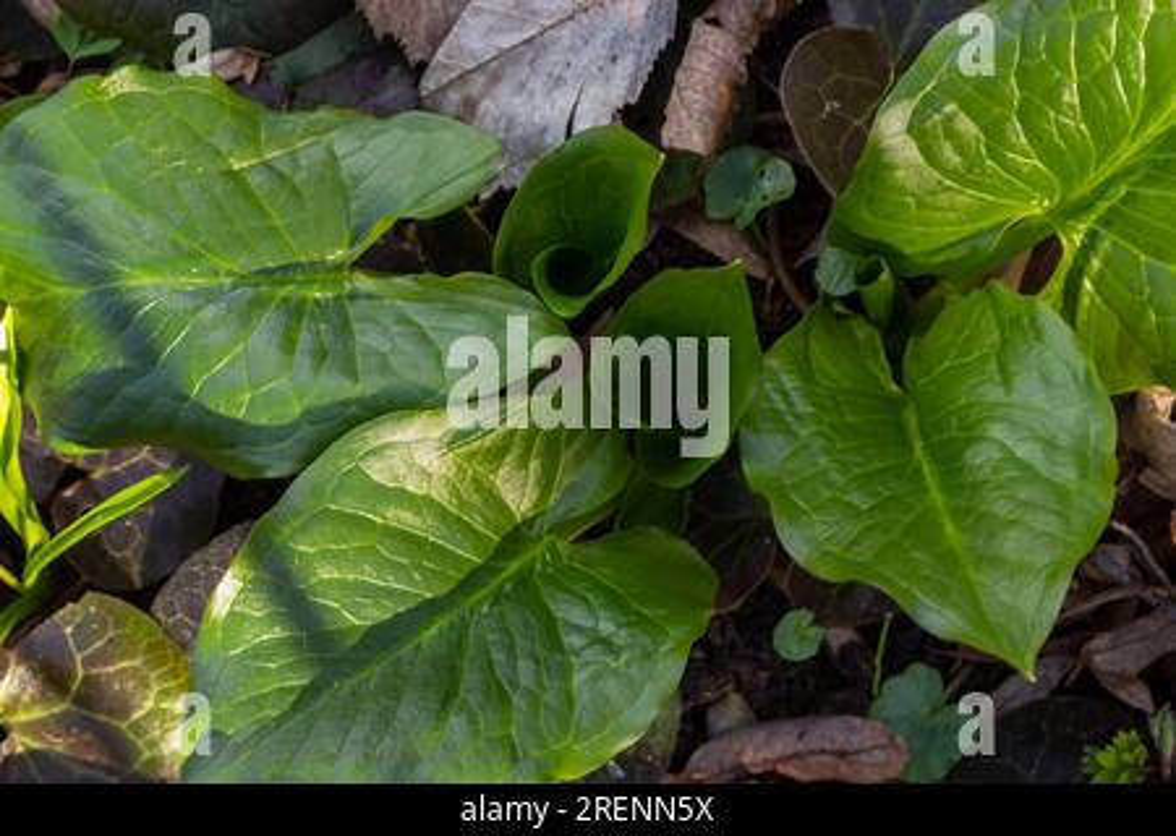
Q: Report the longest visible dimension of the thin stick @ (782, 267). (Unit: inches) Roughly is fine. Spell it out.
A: One inch
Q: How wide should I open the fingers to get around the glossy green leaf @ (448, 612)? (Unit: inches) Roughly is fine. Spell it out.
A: Three inches
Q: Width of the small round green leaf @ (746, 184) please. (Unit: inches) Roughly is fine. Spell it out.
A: One inch
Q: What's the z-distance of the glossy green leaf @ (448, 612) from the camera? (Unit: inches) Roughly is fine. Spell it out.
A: Nineteen inches
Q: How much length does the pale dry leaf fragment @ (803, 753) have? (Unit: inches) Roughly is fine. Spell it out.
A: Two inches
